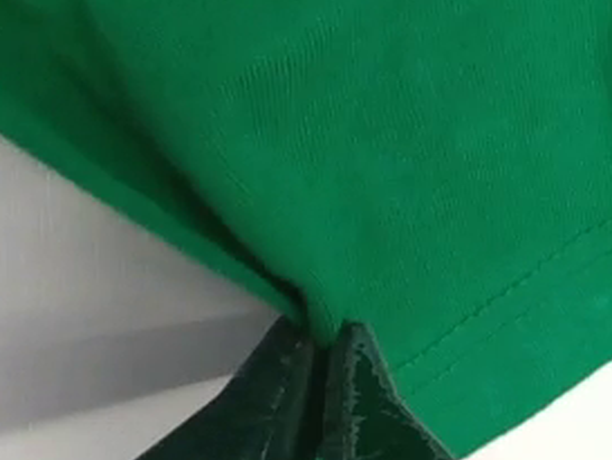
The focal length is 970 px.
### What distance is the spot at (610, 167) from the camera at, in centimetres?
15.6 centimetres

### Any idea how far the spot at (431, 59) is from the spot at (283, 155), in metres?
0.026 metres

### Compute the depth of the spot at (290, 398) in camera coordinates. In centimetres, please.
11.1 centimetres

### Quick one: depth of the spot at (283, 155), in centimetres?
13.6 centimetres

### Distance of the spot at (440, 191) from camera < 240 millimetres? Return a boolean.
true

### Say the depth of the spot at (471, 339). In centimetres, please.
16.2 centimetres

